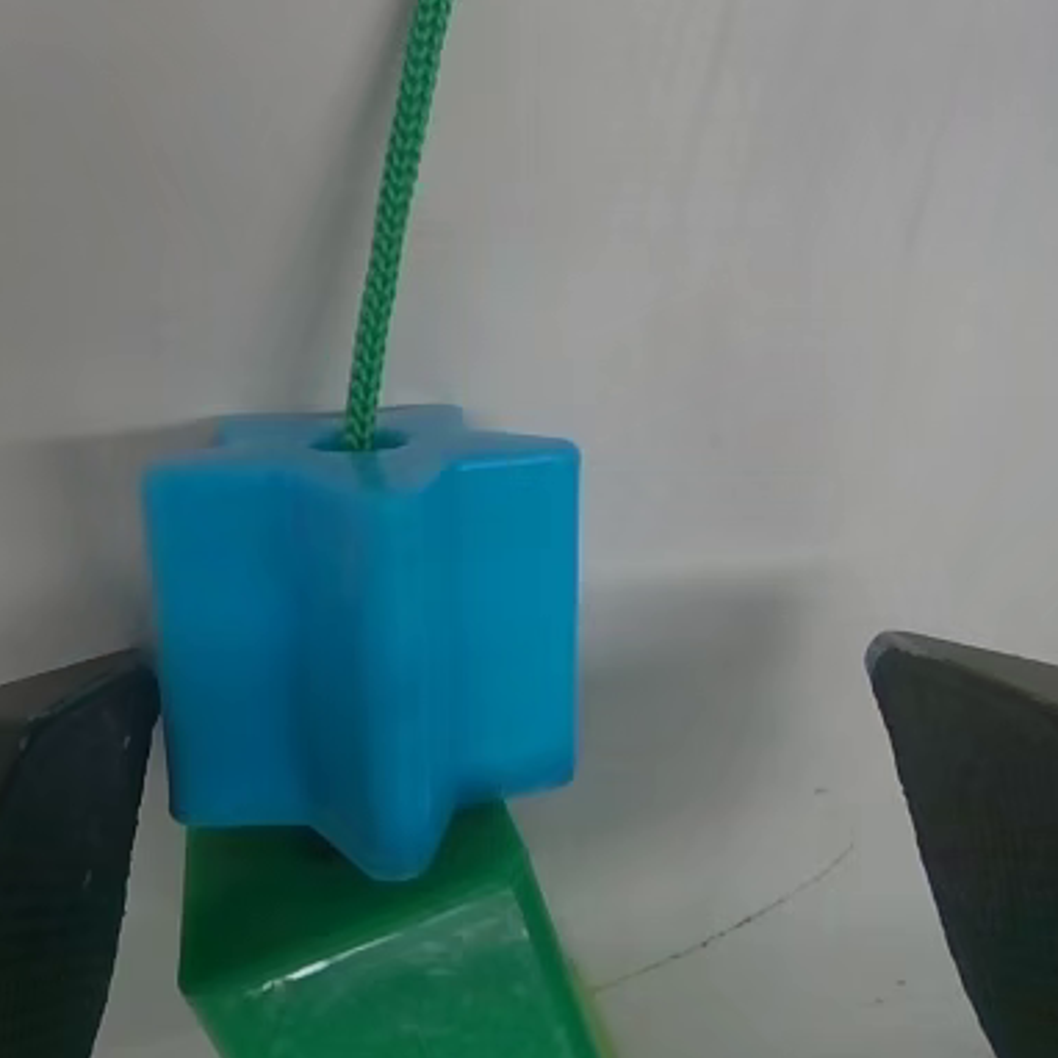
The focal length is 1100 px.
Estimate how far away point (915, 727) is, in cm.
9.4
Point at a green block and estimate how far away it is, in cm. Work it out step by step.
Position in the image: (397, 1023)
Endpoints: (216, 1043), (549, 921)
Span in pixels = sqrt((549 - 216)**2 + (1043 - 921)**2) = 355 px
True span ~ 2.8 cm
Distance from the camera = focal length * true span / span in pixels = 1100 * 2.8 / 355 = 8.7 cm
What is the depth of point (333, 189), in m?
0.095
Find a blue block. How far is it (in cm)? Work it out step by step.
Position in the image: (366, 607)
Endpoints: (361, 455), (361, 868)
Span in pixels = 868 - 455 = 413 px
True span ~ 3.1 cm
Distance from the camera = focal length * true span / span in pixels = 1100 * 3.1 / 413 = 8.3 cm
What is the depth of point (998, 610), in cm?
12.1
